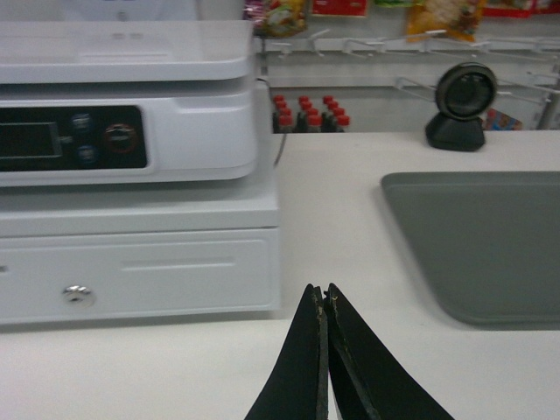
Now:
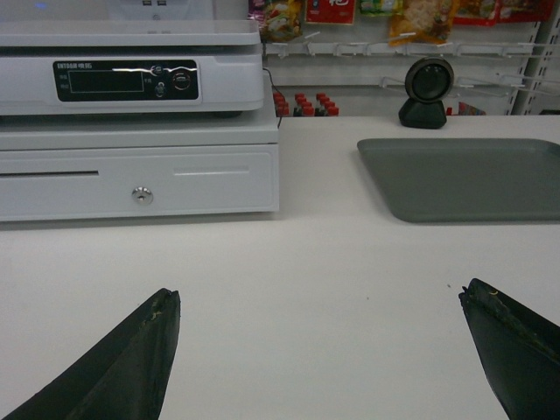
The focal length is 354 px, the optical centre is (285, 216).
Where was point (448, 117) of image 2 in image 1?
[485, 135]
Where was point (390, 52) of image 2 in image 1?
[408, 48]
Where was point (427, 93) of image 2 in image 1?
[463, 107]
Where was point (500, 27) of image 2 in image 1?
[535, 19]
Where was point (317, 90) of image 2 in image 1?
[323, 92]
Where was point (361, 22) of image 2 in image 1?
[375, 13]
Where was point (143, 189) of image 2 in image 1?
[79, 288]
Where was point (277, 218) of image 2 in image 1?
[278, 316]
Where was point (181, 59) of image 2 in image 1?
[120, 105]
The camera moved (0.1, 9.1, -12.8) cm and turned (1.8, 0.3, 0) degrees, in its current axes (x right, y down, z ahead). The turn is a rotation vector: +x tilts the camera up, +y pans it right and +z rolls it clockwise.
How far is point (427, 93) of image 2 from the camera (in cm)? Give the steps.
Same point in image 1: (463, 107)
Lens distortion: small
Corrected for the turn = (463, 107) rotated by (-1.8, -0.3, 0) degrees = (459, 119)
Parallax in x = 459 − 427 = 32 px
Pixels from centre = 459 − 285 = 174 px
Depth = (focal length × move right − pixels from centre × move ahead) / parallax = (354 × 0.1 − 174 × (-12.8)) / 32 = (35.4 − (-2227.2)) / 32 = 2262.6 / 32 = 70.7 cm
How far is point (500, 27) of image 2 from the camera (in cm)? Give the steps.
Same point in image 1: (535, 19)
Lens distortion: small
Corrected for the turn = (535, 19) rotated by (-1.8, -0.3, 0) degrees = (528, 34)
Parallax in x = 528 − 500 = 28 px
Pixels from centre = 528 − 285 = 243 px
Depth = (focal length × move right − pixels from centre × move ahead) / parallax = (354 × 0.1 − 243 × (-12.8)) / 28 = (35.4 − (-3110.4)) / 28 = 3145.8 / 28 = 112.4 cm
